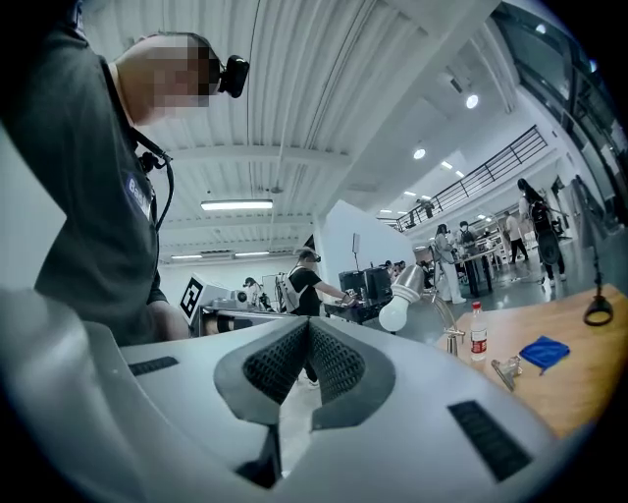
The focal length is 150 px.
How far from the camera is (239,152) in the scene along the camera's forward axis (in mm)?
1459

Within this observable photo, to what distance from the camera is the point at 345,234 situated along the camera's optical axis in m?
3.527

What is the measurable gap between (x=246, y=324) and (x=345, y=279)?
3005mm

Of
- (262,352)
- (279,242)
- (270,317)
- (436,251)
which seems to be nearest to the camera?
(262,352)

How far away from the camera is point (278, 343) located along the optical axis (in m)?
0.076

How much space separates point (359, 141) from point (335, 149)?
0.359 metres

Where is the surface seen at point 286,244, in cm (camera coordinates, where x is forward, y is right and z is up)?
(451.1, -82.4, 10.7)

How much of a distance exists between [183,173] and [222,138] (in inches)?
34.29

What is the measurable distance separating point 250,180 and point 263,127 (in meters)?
0.928

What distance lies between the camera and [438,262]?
7.511ft

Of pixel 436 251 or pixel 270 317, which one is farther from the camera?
pixel 436 251

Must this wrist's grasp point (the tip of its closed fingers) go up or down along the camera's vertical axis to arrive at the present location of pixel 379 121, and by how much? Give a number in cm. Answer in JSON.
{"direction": "up", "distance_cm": 140.6}

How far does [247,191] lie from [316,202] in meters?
1.413

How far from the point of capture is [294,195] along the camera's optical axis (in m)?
2.731

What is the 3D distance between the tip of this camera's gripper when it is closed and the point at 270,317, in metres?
0.074

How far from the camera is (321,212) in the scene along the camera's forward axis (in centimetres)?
308.0

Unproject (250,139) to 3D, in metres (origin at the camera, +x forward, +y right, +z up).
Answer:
(1.429, -0.725, 1.269)

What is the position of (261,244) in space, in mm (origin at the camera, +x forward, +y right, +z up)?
(4481, -1601, 108)

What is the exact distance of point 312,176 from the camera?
7.473 feet

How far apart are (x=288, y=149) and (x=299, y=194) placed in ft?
3.491

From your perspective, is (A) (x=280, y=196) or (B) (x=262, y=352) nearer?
(B) (x=262, y=352)

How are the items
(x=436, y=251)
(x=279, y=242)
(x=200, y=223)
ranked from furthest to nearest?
(x=279, y=242)
(x=200, y=223)
(x=436, y=251)

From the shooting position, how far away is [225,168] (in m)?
1.752

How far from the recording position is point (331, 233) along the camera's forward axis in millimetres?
3338

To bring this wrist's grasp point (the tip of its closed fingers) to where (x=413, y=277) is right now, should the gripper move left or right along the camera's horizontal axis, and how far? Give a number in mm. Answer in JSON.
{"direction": "right", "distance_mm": 185}

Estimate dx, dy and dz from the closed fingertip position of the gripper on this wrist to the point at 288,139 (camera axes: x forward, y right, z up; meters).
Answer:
(1.437, -0.280, 1.363)

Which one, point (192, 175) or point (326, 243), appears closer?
point (192, 175)
